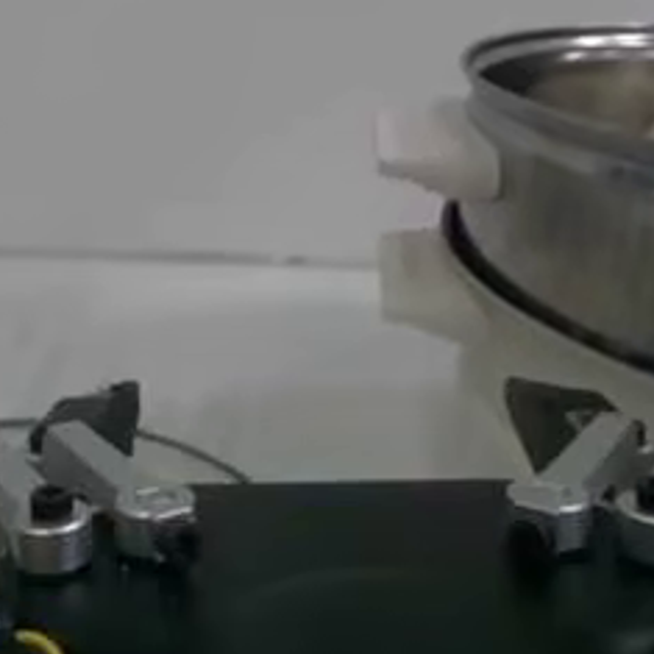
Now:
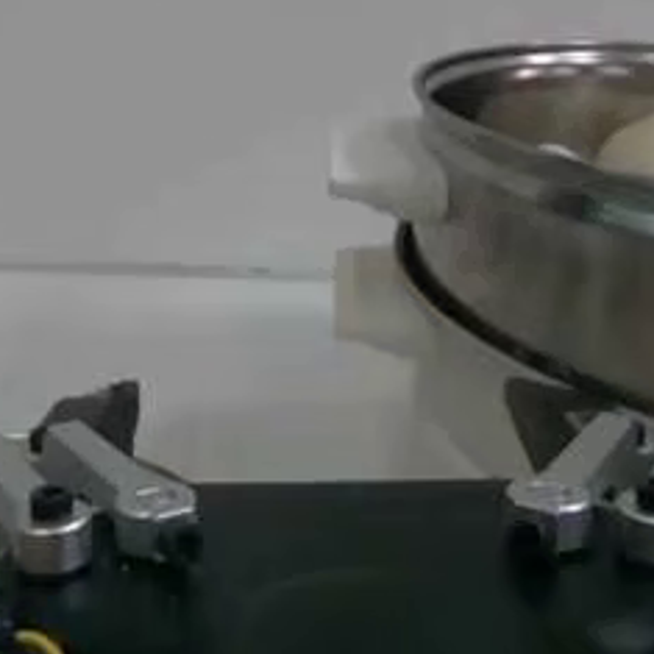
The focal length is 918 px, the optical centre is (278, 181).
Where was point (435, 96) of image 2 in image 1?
[484, 74]
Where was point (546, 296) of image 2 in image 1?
[601, 274]
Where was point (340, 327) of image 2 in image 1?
[387, 310]
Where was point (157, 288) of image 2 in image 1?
[192, 273]
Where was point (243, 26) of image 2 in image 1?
[280, 10]
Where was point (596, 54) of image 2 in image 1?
[648, 37]
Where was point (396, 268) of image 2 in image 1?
[443, 250]
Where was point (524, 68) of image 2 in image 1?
[573, 50]
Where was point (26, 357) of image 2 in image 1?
[64, 341]
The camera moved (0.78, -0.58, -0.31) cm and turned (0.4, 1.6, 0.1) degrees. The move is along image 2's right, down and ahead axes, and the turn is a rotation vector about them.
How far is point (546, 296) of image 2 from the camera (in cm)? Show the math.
In image 1: (601, 274)
Lens distortion: small
With the camera's turn undone = (601, 274) rotated by (-0.4, -1.6, -0.1) degrees = (573, 279)
Parallax in x = 573 − 546 = 27 px
Pixels from centre = 573 − 278 = 295 px
Depth = (focal length × move right − pixels from centre × move ahead) ÷ parallax = (918 × 0.78 − 295 × (-0.31)) ÷ 27 = (716.04 − (-91.45)) ÷ 27 = 807.49 ÷ 27 = 29.9 cm
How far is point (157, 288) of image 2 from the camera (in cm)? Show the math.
In image 1: (192, 273)
Lens distortion: small
With the camera's turn undone = (192, 273) rotated by (-0.4, -1.6, -0.1) degrees = (166, 280)
Parallax in x = 166 − 157 = 9 px, too small to triangulate
Depth by eye ≈ 69.9 cm
